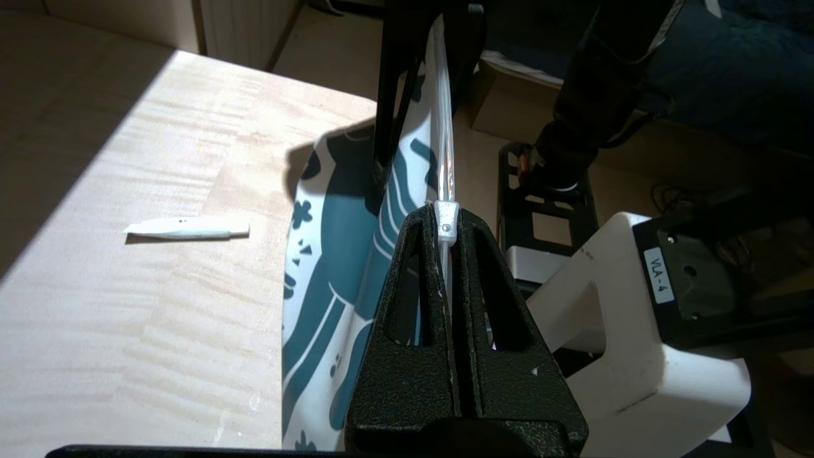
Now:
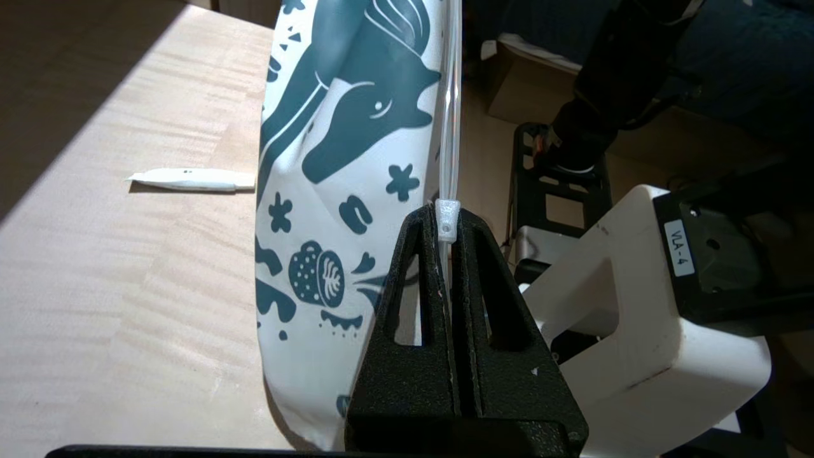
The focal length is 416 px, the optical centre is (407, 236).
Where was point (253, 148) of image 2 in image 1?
[245, 192]
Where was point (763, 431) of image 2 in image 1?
[752, 440]
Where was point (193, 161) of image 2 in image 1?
[186, 209]
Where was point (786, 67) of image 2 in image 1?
[757, 75]
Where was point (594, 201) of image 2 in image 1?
[579, 220]
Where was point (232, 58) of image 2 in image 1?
[221, 102]
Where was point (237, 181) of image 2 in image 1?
[231, 227]
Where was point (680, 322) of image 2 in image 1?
[663, 348]
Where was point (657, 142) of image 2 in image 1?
[639, 149]
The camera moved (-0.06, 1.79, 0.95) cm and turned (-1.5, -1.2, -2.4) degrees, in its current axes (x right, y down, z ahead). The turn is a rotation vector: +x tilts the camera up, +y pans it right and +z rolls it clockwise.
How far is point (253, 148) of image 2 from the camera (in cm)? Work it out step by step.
Match in image 1: (245, 192)
Lens distortion: small
With the camera's turn undone = (245, 192) rotated by (1.5, 1.2, 2.4) degrees = (257, 175)
Parallax in y = 175 - 148 = 27 px
Pixels from centre = 175 - 236 = -61 px
Depth = (focal length × move down - pixels from centre × move ahead) / parallax = (416 × 1.79 - (-61) × 0.95) / 27 = (744.64 - (-57.95)) / 27 = 802.59 / 27 = 29.7 cm
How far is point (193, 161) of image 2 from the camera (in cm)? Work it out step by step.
Match in image 1: (186, 209)
Lens distortion: small
With the camera's turn undone = (186, 209) rotated by (1.5, 1.2, 2.4) degrees = (198, 189)
Parallax in y = 189 - 161 = 28 px
Pixels from centre = 189 - 236 = -47 px
Depth = (focal length × move down - pixels from centre × move ahead) / parallax = (416 × 1.79 - (-47) × 0.95) / 28 = (744.64 - (-44.65)) / 28 = 789.29 / 28 = 28.2 cm
